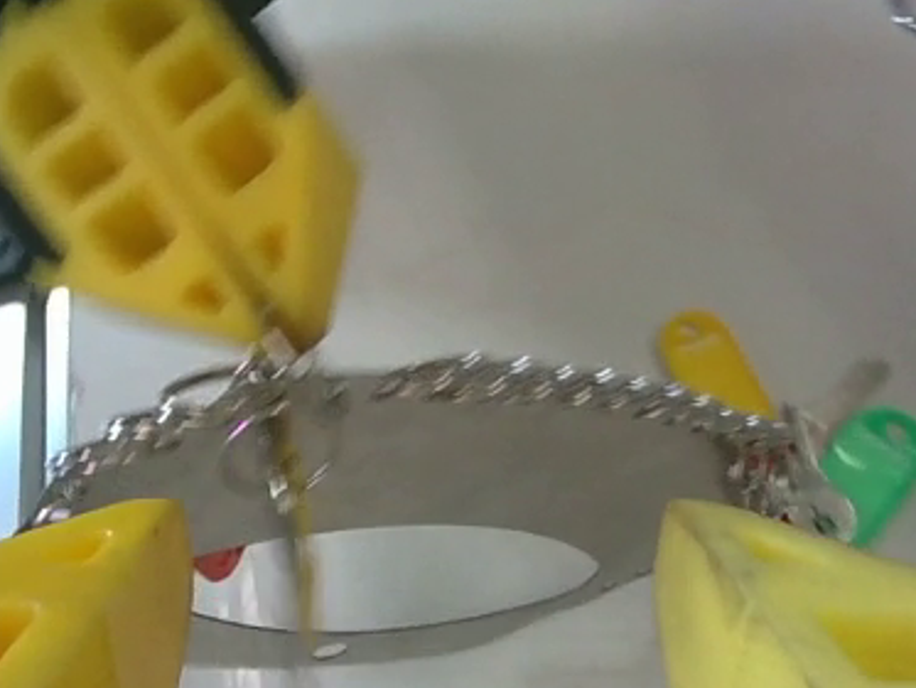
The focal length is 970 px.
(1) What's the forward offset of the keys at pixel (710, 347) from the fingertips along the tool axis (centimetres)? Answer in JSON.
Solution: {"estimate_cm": 17.0}
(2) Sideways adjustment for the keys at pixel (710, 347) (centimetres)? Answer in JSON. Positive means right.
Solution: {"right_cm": 8.7}
